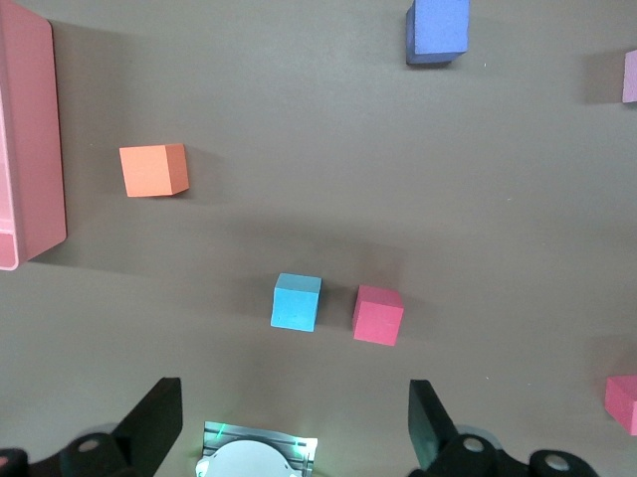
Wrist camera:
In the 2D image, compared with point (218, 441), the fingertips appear higher.
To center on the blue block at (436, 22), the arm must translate right.
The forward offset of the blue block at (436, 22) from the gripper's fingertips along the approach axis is 28.6 cm.
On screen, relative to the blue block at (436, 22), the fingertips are lower.
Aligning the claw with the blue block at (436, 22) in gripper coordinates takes 13.7 cm right and 28.3 cm up.
